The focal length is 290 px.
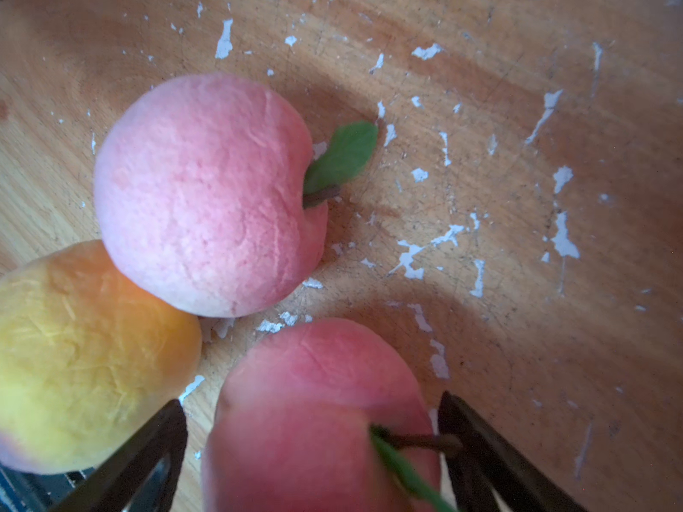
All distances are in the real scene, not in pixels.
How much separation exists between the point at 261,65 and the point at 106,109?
10.1 cm

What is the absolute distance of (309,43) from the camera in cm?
13.5

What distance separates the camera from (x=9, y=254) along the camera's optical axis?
0.553 feet

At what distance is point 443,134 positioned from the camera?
4.94 inches

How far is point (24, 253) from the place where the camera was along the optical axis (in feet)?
0.544

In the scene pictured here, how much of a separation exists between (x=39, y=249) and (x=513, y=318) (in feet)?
0.868

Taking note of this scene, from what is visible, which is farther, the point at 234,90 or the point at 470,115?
the point at 470,115

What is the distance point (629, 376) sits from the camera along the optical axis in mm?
115

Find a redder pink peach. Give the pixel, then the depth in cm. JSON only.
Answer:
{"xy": [320, 412], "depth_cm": 7.0}

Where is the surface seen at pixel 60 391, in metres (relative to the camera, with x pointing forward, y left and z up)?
(0.075, 0.080, -0.036)

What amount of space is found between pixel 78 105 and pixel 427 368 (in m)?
0.240

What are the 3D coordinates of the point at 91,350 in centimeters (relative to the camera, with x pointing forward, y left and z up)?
(7.9, 7.4, -2.6)

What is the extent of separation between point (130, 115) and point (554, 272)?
0.152 m

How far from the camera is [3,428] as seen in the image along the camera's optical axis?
74 millimetres

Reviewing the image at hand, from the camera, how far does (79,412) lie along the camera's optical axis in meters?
0.078

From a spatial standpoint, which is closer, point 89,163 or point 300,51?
point 300,51

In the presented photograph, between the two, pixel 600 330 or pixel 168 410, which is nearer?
pixel 168 410

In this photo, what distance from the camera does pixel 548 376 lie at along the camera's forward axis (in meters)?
0.119
